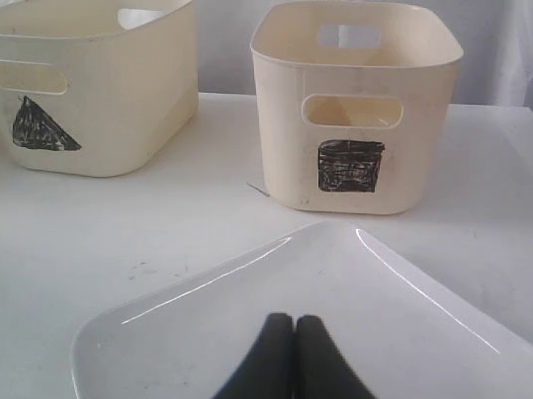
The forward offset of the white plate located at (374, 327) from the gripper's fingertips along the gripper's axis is 0.194 m.
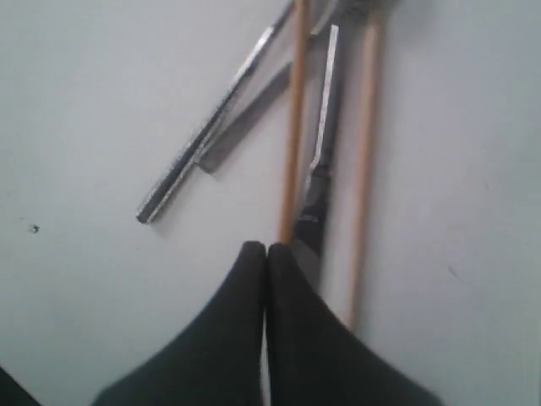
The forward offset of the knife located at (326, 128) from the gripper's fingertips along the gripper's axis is 0.115 m.
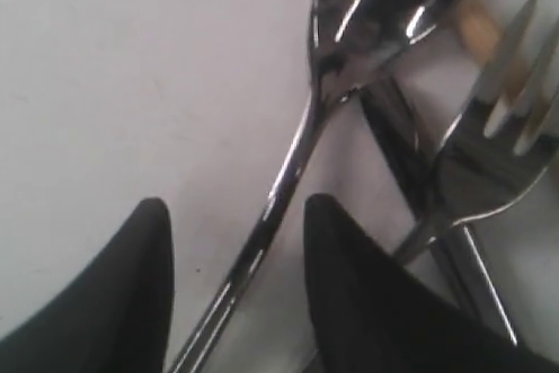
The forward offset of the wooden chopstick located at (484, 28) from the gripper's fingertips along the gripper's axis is 0.033 m.
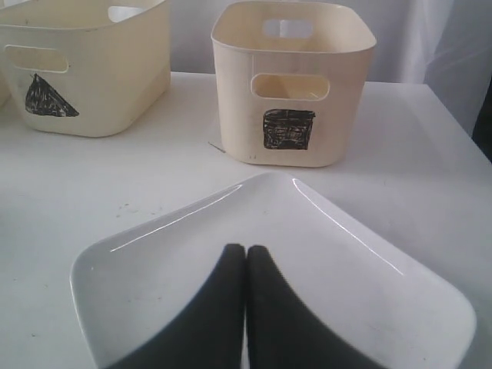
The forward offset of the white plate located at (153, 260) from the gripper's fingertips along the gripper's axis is 0.190 m.
